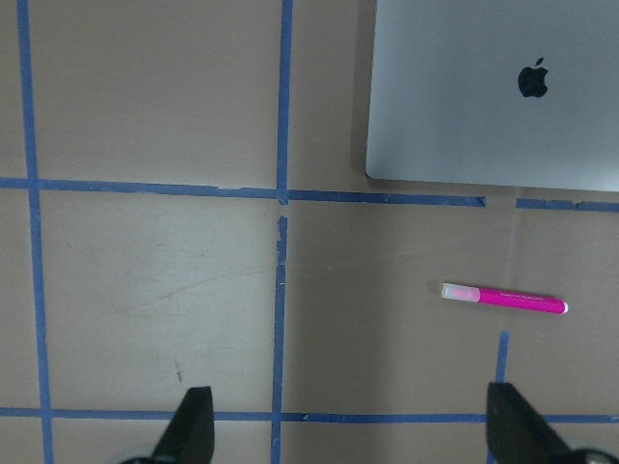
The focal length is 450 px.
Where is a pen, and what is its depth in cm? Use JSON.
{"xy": [502, 298], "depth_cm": 46.4}
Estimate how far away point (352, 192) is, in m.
0.45
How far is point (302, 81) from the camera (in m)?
0.43
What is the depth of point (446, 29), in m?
0.42
